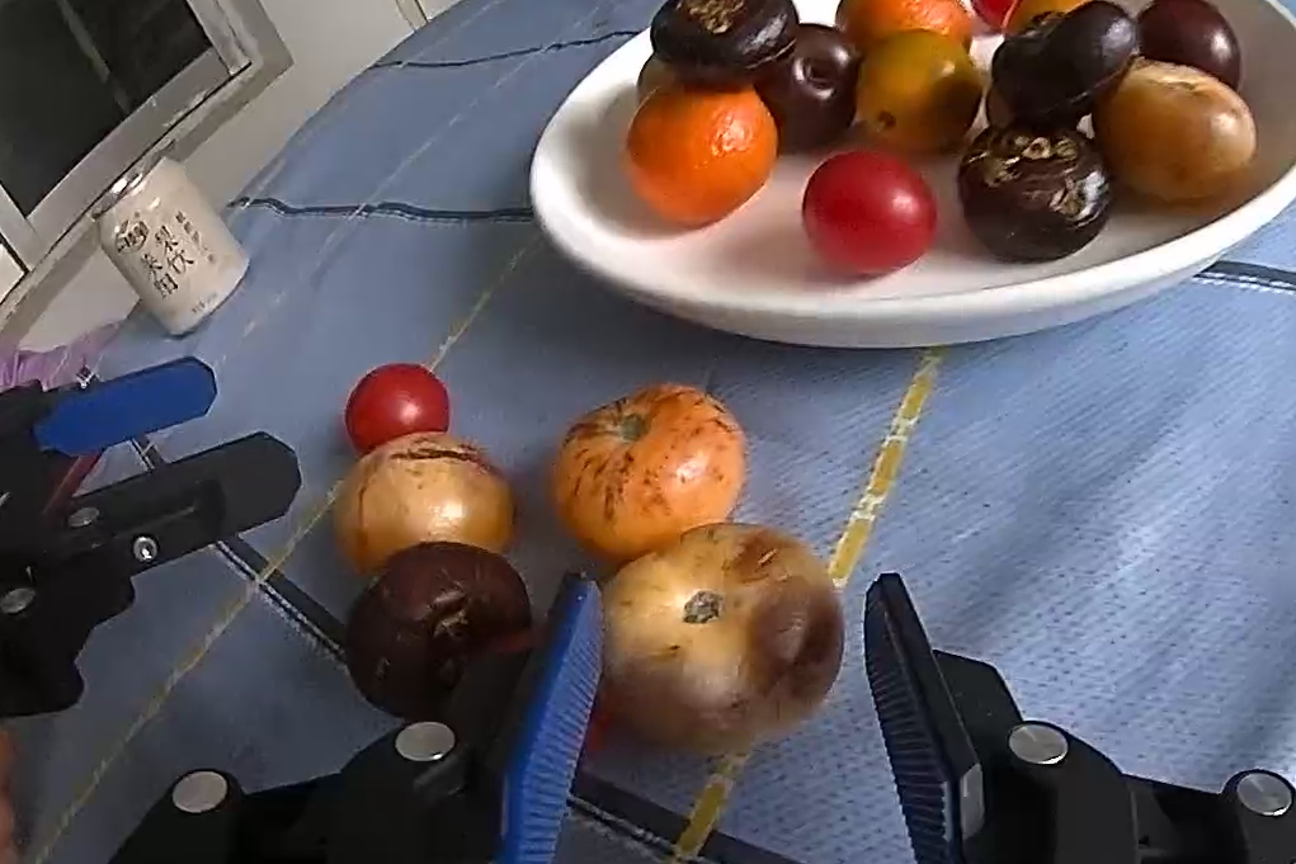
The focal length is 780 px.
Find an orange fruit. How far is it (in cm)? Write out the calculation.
Position in the image: (646, 473)
Edge pixels: (555, 511), (740, 428)
Size in the image = √((740 - 555)² + (511 - 428)²) = 203 px
True size ≈ 4.1 cm
Distance from the camera = focal length · true size / size in the image = 780 · 4.1 / 203 = 15.8 cm
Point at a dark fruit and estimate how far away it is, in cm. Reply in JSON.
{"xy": [434, 626], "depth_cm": 12.9}
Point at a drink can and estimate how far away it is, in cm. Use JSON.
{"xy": [174, 258], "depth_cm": 32.4}
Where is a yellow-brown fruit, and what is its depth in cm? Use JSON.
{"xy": [720, 651], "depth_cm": 11.9}
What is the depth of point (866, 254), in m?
0.182
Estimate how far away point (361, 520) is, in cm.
16.0
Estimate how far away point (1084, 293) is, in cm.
13.5
